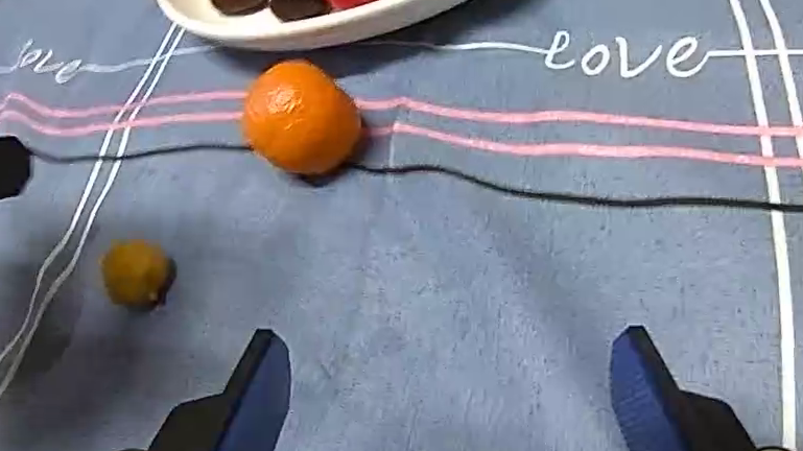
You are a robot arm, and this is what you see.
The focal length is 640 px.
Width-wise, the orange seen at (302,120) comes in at 4.6 centimetres.
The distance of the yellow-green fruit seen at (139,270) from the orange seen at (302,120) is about 8.7 centimetres.
